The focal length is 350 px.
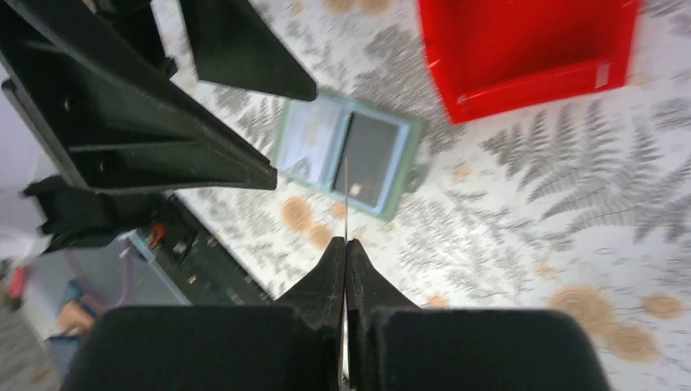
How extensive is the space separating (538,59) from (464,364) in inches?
12.35

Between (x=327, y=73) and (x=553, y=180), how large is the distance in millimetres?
236

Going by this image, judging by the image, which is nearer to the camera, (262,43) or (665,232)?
(262,43)

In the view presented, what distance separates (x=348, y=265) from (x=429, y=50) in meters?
0.191

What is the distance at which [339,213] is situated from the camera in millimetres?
386

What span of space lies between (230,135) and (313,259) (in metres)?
0.285

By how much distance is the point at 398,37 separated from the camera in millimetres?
328

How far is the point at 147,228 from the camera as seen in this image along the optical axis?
525 millimetres

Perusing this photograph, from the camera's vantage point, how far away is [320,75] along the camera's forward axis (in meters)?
0.370

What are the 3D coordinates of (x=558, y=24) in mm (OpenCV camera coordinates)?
(162, -136, 270)

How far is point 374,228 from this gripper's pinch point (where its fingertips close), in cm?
22.2

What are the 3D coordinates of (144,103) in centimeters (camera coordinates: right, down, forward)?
(-7.8, -3.6, 13.3)

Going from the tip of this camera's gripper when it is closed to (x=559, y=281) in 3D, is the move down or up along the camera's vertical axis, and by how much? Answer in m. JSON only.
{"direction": "down", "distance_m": 0.052}

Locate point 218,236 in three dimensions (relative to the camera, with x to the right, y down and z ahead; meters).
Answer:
(-0.176, 0.050, 0.477)

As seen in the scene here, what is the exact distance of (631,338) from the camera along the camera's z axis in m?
0.281

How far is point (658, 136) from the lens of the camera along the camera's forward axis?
0.835 ft

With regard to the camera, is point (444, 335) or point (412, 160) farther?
point (412, 160)

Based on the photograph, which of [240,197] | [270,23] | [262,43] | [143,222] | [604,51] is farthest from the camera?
[143,222]

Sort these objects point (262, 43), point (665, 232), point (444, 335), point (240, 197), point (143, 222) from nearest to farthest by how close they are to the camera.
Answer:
1. point (444, 335)
2. point (262, 43)
3. point (665, 232)
4. point (240, 197)
5. point (143, 222)

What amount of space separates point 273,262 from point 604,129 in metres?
0.363

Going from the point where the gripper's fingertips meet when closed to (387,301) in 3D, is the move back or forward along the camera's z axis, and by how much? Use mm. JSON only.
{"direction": "back", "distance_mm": 70}

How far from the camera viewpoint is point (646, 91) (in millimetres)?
254

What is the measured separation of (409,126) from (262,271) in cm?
26.1

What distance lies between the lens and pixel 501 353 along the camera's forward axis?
30 millimetres

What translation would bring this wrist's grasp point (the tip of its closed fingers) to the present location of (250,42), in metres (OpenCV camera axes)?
(-0.053, -0.103, 0.041)

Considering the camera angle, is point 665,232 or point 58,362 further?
point 58,362

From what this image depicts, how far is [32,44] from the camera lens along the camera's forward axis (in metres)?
0.115
